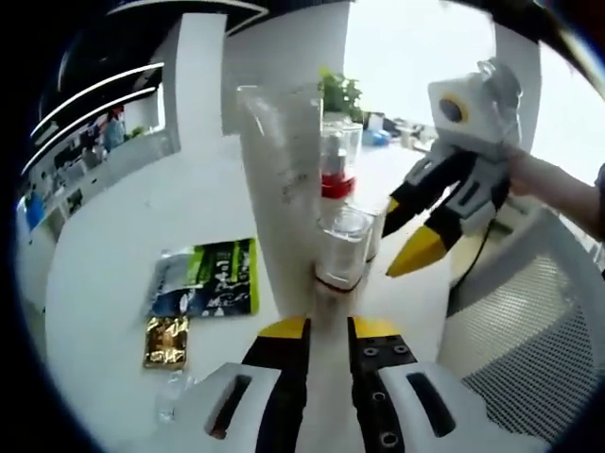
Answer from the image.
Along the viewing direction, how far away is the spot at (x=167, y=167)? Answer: 58 cm
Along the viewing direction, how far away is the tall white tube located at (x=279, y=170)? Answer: 8 cm
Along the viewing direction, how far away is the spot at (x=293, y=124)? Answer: 8 cm
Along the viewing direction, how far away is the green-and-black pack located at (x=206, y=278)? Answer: 21 cm
